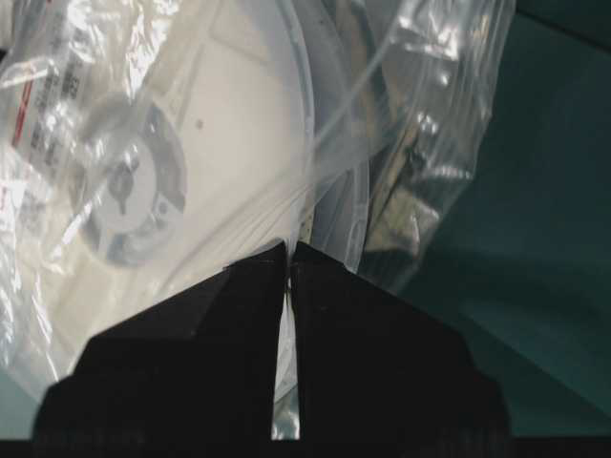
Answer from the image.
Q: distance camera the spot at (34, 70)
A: The spot at (34, 70) sits about 0.22 m away.
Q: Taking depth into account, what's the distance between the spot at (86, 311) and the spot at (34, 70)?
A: Best guess: 0.09 m.
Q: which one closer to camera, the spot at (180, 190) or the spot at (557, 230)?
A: The spot at (557, 230), it seems.
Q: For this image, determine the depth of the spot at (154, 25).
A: Around 0.19 m.
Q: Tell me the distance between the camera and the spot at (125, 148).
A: That's 0.20 m.
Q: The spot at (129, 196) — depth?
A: The depth is 0.20 m.
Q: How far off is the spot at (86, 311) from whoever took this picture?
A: It's roughly 0.22 m from the lens.
